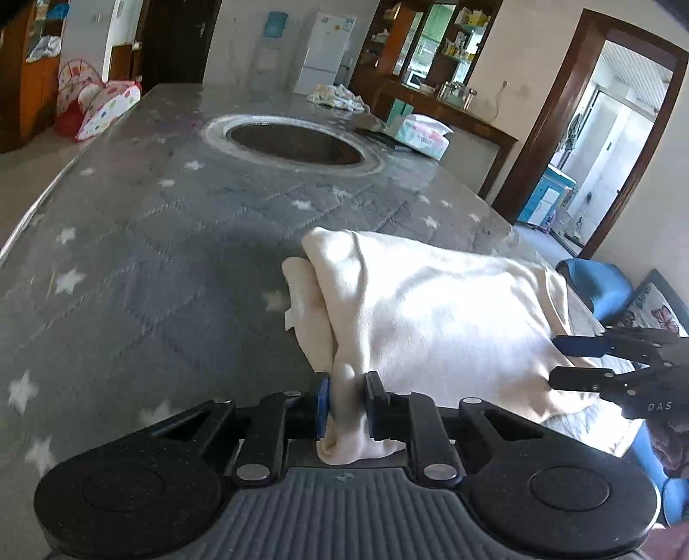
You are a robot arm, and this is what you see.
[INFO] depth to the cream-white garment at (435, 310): 206mm
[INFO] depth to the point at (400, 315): 189mm
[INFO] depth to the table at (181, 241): 223mm
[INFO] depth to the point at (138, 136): 356mm
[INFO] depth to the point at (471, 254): 275mm
